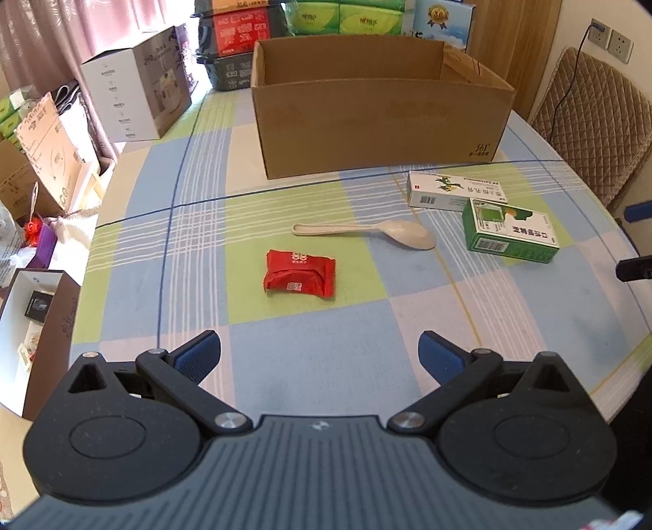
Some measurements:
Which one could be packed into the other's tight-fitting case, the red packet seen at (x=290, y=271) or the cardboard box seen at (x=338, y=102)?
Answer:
the red packet
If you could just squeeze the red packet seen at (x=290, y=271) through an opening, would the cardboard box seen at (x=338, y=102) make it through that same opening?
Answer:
no
